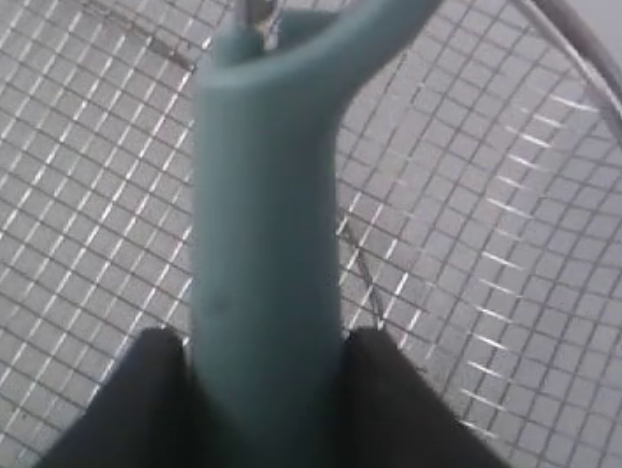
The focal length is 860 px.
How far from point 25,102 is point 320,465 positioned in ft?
0.462

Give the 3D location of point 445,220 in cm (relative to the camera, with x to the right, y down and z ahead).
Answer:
(3.3, -0.3, 21.5)

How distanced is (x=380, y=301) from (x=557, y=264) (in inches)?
1.87

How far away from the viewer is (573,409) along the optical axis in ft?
0.729

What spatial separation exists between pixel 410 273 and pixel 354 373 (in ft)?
0.368

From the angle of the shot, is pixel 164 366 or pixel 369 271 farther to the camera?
pixel 369 271

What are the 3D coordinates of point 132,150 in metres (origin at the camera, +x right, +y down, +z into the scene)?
(-0.045, -0.021, 0.213)

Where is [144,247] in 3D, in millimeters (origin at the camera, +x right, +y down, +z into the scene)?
(-40, 3, 209)

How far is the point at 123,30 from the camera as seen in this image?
0.216 metres

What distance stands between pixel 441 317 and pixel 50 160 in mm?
103

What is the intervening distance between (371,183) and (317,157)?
115 millimetres

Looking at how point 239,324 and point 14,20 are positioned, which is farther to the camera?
point 14,20

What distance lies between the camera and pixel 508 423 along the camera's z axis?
0.717 ft

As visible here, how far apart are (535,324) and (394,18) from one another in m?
0.138

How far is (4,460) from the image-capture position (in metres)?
0.196

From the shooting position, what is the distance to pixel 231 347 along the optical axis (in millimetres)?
102

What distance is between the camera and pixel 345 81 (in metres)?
0.101

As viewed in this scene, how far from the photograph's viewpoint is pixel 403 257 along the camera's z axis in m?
0.216

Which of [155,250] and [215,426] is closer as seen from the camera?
[215,426]

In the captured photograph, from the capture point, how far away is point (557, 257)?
22.6cm

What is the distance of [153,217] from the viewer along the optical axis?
211 millimetres
